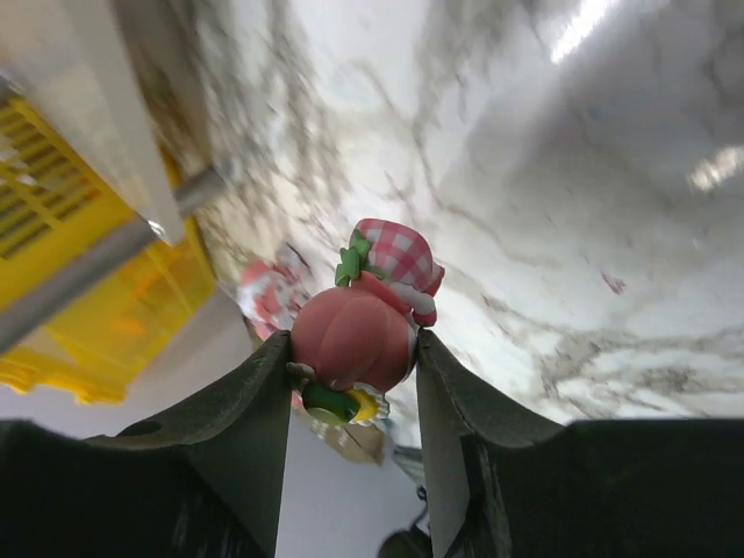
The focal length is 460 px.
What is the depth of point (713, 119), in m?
0.102
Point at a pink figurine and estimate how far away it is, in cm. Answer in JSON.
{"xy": [352, 337], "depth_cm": 12.2}
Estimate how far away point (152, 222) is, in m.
0.345
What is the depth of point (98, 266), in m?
0.333
